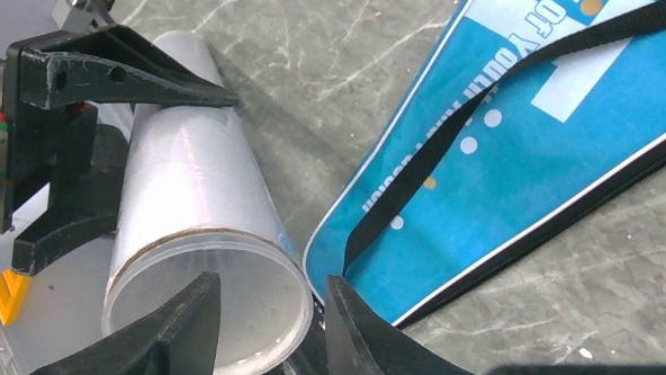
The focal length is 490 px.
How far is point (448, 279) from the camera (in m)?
0.355
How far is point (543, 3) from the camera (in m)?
0.315
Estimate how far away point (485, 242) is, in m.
0.341
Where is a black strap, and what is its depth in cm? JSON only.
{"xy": [656, 17], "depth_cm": 28.5}
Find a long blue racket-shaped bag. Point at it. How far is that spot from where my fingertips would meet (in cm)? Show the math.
Where the fingertips would meet: pixel (269, 282), depth: about 14.9 cm
Long blue racket-shaped bag: pixel (590, 71), depth: about 30.5 cm
Forward = object depth - fingertip depth = 30.5 - 14.9 = 15.6 cm
Right of the fingertips: about 19.6 cm
Down from the fingertips: about -11.3 cm
Distance = sqrt(forward^2 + right^2 + down^2) = sqrt(15.6^2 + 19.6^2 + (-11.3)^2) = 27.5 cm
